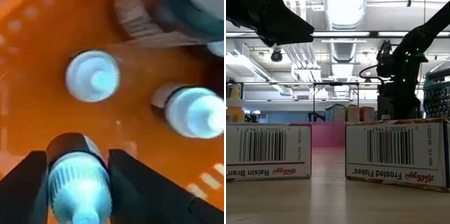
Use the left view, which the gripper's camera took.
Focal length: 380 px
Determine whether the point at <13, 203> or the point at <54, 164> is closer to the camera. The point at <13, 203>
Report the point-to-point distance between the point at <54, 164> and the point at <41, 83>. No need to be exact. 7 cm
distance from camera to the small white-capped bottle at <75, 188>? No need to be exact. 9 cm
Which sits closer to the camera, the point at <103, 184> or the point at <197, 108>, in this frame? The point at <103, 184>
